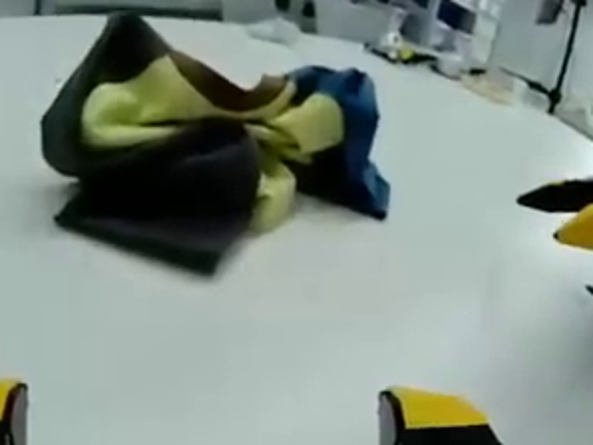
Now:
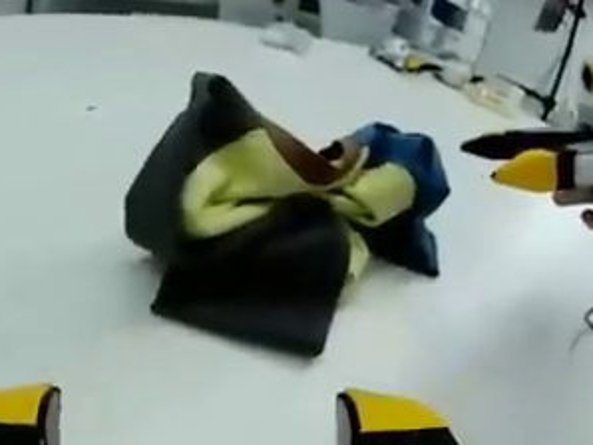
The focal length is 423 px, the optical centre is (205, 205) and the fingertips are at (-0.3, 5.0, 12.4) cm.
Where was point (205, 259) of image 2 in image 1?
[104, 169]
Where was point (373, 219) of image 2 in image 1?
[297, 149]
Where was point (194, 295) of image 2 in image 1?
[103, 212]
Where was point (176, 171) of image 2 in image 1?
[80, 91]
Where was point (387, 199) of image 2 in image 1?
[314, 130]
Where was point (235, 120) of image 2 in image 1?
[143, 48]
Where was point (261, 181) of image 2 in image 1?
[168, 104]
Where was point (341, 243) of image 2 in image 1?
[251, 165]
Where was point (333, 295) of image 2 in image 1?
[244, 216]
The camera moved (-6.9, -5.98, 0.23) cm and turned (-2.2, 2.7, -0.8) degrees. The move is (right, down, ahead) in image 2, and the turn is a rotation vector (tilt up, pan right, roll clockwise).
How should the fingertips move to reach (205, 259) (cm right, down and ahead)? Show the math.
Same point in image 1: (104, 169)
Lens distortion: small
Without the rotation = (104, 169) rotated by (2.2, -2.7, 0.8) degrees = (83, 150)
Disparity in x = 83 - 205 = -122 px
Pixels from centre = 83 - 205 = -122 px
Depth = (focal length * move right - pixels from centre * move ahead) / disparity = (423 * (-6.9) - (-122) * 0.23) / (-122) = (-2918.7 - (-28.06)) / (-122) = -2890.64 / (-122) = 23.7 cm
Right of the camera = (x - centre x) * depth / focal length = (205 - 205) * 23.7 / 423 = 0.0 cm
Down from the camera = (y - centre y) * depth / focal length = (259 - 205) * 23.7 / 423 = 3.0 cm
From the fingertips = (right, down, depth) - fingertips = (0.0, 3.0, 23.7) - (-0.3, 5.0, 12.4) = (0.3, -2.0, 11.3) cm
Between the fingers? no
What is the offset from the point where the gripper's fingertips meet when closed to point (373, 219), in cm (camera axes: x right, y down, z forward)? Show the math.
Same point in image 1: (297, 149)
Lens distortion: too large to triangulate
Depth by eye: about 29.4 cm
Right of the camera: about 12.3 cm
Down from the camera: about 1.0 cm
From the fingertips = (right, down, depth) - fingertips = (12.3, 1.0, 29.4) - (-0.3, 5.0, 12.4) = (12.6, -4.0, 17.0) cm
Between the fingers? no
